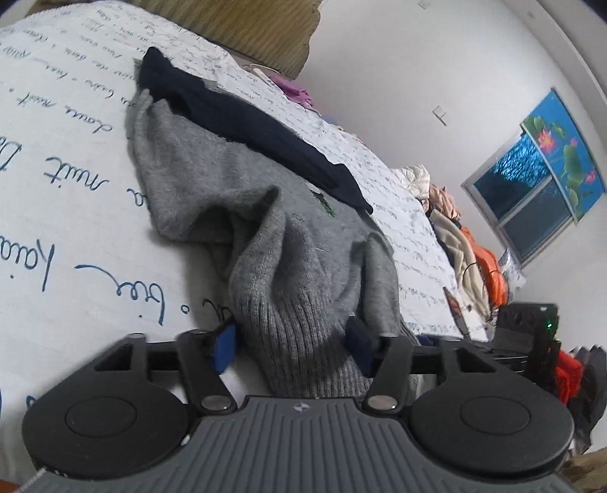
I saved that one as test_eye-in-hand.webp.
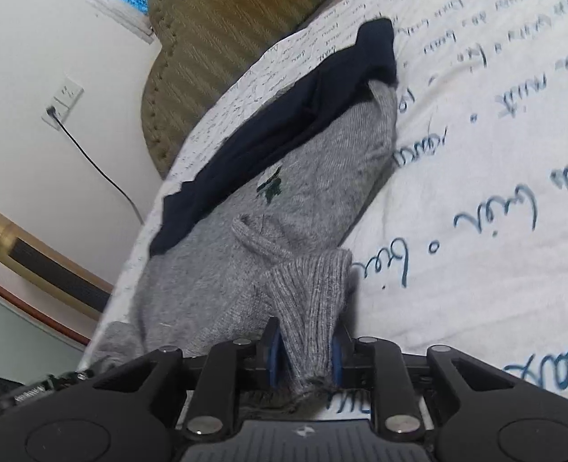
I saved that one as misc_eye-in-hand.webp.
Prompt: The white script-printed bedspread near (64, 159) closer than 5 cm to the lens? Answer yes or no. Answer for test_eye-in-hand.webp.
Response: no

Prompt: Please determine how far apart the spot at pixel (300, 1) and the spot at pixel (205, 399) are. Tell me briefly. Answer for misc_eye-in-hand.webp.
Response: Looks like 143.3 cm.

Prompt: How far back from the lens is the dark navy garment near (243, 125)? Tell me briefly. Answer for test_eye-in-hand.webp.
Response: Its depth is about 32.0 cm.

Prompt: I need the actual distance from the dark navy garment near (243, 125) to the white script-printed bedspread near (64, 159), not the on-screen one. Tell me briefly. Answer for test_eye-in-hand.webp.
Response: Somewhere around 23.6 cm.

